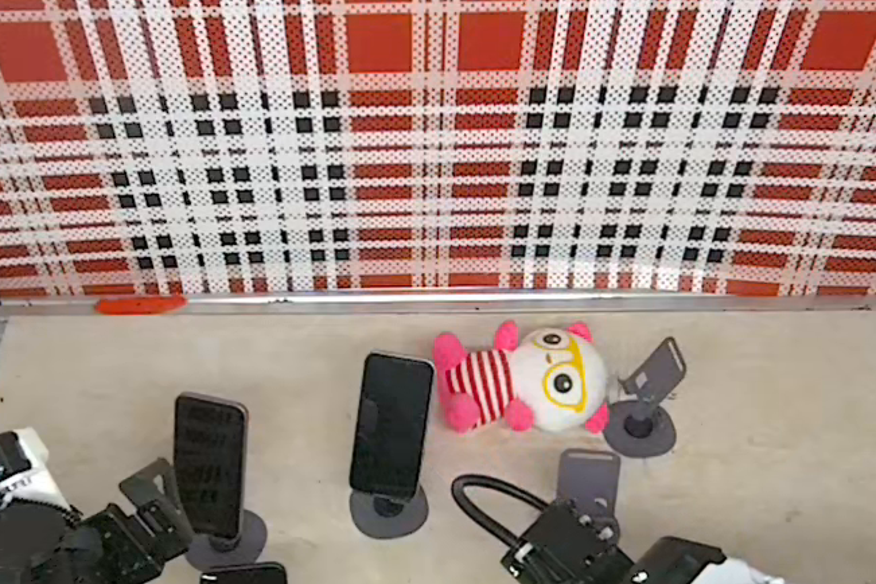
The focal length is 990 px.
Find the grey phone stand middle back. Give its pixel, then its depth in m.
(376, 514), 1.038 m
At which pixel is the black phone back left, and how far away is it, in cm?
(211, 433), 92.4 cm
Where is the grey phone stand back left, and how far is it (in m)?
(248, 549), 1.013 m
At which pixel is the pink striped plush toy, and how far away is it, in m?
(555, 378), 1.058 m
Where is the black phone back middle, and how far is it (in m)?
(394, 401), 0.946 m
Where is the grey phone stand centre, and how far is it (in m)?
(588, 475), 0.961 m
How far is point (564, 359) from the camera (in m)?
1.075
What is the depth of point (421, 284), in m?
1.284
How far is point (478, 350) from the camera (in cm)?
109.4
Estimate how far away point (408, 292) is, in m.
1.281
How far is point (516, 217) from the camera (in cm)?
120.9
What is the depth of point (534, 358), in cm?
108.4
